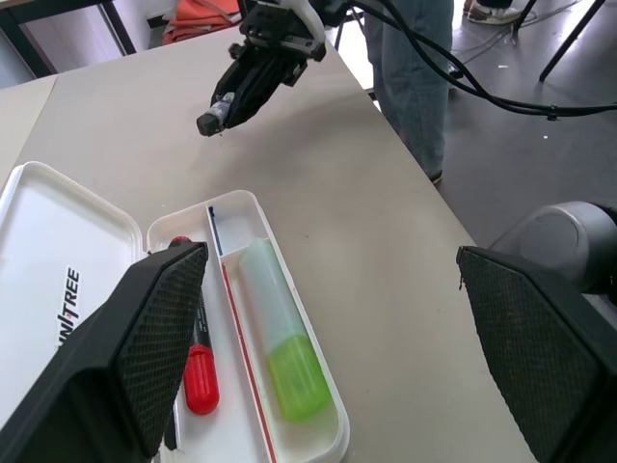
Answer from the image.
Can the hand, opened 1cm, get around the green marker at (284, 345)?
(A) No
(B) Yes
(A) No

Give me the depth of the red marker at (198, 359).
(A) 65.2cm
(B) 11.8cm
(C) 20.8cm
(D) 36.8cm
(C) 20.8cm

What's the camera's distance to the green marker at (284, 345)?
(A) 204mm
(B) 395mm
(A) 204mm

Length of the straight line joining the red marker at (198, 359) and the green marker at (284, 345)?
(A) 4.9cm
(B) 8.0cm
(A) 4.9cm

